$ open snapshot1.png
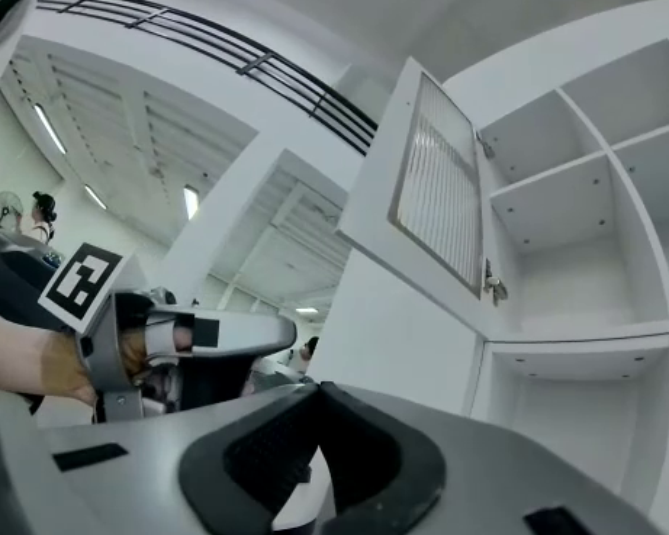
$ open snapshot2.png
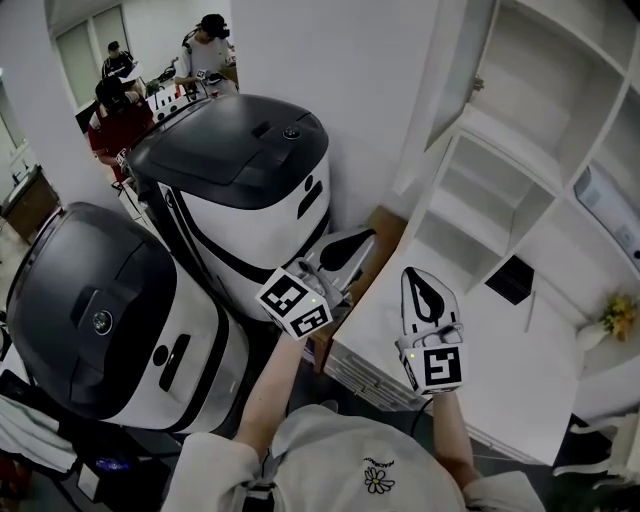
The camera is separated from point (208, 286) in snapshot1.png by 4.54 m.
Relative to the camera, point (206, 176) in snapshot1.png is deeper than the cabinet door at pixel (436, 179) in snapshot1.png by 1.98 m.
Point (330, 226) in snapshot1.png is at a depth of 2.44 m.
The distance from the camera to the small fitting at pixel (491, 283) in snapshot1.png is 0.33 m.
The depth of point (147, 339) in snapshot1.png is 0.10 m.
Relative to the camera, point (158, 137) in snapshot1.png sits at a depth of 1.85 m.
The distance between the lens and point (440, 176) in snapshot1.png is 0.32 m.
